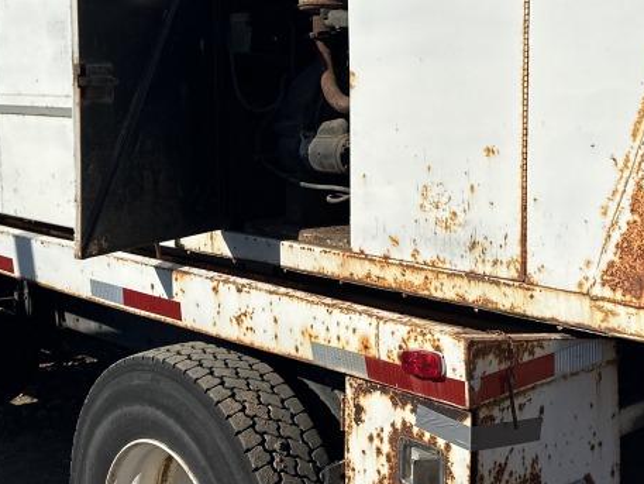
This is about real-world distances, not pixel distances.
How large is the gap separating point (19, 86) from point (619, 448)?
108 inches

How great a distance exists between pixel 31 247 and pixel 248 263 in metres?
0.98

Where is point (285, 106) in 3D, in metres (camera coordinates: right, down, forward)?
(-0.12, -0.47, 3.40)

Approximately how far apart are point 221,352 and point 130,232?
1.57ft

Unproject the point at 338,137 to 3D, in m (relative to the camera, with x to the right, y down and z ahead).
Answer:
(0.06, -0.33, 3.07)

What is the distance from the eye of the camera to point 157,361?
3043mm

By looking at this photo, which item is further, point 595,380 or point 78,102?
point 78,102

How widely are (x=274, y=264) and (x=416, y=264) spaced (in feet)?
2.39

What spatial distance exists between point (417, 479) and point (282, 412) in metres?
0.56

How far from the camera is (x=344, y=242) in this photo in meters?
3.05

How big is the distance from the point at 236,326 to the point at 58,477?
96.4 inches

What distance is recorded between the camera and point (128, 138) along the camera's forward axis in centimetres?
307

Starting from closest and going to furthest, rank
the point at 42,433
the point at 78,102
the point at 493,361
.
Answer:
1. the point at 493,361
2. the point at 78,102
3. the point at 42,433

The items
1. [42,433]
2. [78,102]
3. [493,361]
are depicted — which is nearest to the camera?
[493,361]

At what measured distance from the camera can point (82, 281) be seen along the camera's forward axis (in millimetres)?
3615

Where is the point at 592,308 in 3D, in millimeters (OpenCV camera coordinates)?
(630, 155, 2223)

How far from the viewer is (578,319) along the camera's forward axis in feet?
7.41

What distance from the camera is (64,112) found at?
12.3 ft

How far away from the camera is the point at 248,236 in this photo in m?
3.29

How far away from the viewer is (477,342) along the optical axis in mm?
2212

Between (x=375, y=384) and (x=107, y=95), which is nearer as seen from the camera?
(x=375, y=384)

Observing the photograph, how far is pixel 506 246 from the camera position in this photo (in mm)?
2410

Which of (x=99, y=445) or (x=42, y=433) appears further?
(x=42, y=433)
